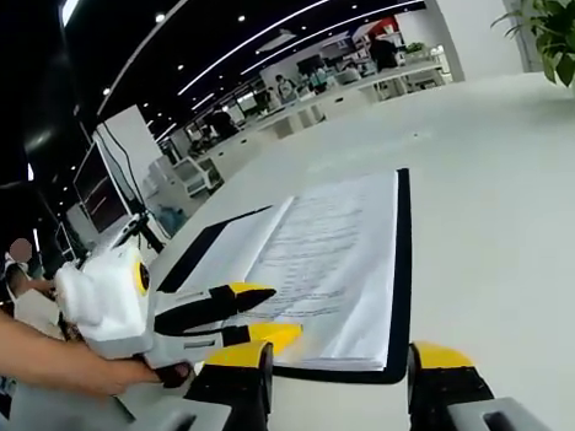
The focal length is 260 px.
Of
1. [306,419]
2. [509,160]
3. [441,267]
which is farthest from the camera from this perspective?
[509,160]

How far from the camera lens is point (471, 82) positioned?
69.9 cm

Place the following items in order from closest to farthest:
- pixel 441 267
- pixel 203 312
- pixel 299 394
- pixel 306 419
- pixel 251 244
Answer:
pixel 306 419
pixel 299 394
pixel 441 267
pixel 203 312
pixel 251 244

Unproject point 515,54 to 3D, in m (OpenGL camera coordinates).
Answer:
(2.122, 1.714, -1.435)

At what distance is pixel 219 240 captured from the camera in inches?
20.04

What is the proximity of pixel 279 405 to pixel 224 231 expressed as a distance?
0.409 metres

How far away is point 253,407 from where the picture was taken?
63 mm

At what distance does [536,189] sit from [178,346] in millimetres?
381

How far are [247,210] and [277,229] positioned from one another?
0.201 meters

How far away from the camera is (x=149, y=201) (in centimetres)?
390.7

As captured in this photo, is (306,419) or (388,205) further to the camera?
(388,205)

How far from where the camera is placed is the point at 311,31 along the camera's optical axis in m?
5.240

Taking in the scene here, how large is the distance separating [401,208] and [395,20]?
6.749m

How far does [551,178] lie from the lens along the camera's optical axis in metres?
0.182

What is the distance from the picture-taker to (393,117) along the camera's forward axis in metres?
0.672

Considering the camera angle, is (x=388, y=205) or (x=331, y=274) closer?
(x=331, y=274)

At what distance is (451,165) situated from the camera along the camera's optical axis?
1.028 ft

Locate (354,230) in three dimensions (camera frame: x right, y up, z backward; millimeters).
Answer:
(76, -17, -289)

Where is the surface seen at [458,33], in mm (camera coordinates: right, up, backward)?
(1502, 1811, -1615)

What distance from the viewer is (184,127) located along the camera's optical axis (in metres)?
5.361

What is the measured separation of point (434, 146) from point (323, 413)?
1.397ft

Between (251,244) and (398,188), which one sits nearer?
(398,188)

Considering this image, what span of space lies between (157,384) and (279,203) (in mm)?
366
